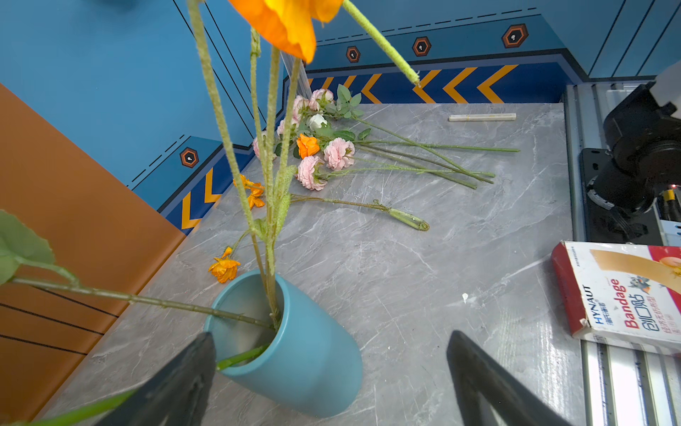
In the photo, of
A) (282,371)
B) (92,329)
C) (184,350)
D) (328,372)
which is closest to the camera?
(184,350)

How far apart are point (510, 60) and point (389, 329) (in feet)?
2.048

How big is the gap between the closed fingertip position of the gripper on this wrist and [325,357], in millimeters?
138

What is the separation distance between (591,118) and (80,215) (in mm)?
987

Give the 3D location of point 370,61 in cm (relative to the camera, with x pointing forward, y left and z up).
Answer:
(70.1, -11.3, 40.3)

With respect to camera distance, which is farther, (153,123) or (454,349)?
(153,123)

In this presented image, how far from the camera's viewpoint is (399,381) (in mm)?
304

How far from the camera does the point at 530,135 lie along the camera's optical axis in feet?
1.584

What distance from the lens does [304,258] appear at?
0.453 meters

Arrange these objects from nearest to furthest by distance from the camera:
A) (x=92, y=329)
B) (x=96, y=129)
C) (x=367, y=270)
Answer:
(x=367, y=270) < (x=96, y=129) < (x=92, y=329)

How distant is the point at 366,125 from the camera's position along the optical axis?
25.76 inches

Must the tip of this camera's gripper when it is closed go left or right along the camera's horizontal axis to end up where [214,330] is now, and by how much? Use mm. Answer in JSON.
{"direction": "left", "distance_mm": 90}

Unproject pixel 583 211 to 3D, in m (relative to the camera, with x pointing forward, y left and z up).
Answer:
(0.367, -0.388, -0.004)

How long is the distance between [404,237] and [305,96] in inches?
26.10

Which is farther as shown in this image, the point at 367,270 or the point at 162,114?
the point at 162,114

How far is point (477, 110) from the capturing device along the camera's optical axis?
571 mm

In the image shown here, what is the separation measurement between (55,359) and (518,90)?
112.0cm

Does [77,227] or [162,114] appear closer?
[77,227]

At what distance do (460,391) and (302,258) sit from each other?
15.06 inches

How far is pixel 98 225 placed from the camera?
46.1 cm

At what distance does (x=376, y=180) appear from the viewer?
0.522 metres

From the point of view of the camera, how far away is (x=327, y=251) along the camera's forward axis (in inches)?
17.61

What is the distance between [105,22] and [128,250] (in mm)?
404

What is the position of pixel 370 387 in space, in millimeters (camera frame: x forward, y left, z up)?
(308, -50, -216)

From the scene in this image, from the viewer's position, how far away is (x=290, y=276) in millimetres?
437

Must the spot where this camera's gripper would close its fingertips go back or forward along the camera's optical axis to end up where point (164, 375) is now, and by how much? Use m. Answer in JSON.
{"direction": "back", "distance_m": 0.025}

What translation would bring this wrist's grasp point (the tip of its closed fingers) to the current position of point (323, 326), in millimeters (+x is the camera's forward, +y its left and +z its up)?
(123, 7, -49)
